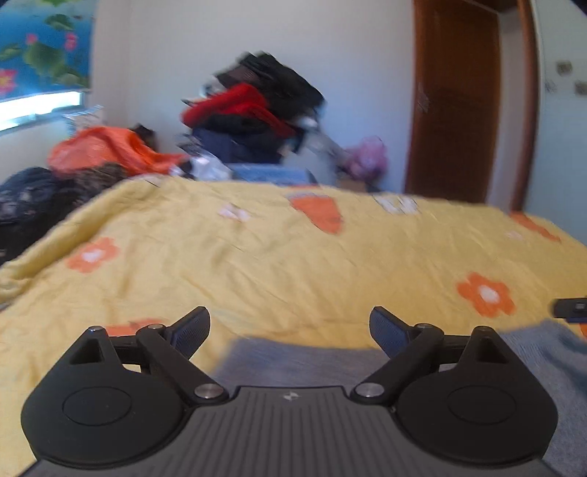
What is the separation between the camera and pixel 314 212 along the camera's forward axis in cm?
48.8

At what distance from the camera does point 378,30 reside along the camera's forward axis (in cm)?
161.1

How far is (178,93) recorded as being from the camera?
2.032 m

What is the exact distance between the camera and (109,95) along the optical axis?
1824 millimetres

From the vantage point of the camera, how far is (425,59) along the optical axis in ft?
5.311

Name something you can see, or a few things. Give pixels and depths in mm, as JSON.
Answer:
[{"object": "grey knit garment", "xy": [294, 358], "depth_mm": 213}, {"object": "yellow flowered bedspread", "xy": [279, 253], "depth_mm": 367}]

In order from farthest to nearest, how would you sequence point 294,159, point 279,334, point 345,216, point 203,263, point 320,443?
point 294,159 → point 345,216 → point 203,263 → point 279,334 → point 320,443

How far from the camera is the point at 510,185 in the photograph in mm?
1808

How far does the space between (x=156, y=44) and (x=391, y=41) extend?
81.25 inches

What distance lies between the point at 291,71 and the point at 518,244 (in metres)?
1.822

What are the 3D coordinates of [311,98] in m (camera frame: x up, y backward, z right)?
(1.086, -1.850, 0.161)

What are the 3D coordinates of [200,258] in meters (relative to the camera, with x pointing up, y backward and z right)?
(-0.019, -0.343, -0.116)

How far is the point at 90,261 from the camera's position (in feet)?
1.069

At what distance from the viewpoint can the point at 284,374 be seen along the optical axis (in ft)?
0.649

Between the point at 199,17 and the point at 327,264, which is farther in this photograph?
the point at 199,17

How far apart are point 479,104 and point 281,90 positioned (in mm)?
1708

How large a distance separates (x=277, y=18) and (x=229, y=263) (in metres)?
2.268

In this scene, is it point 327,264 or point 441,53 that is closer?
point 327,264
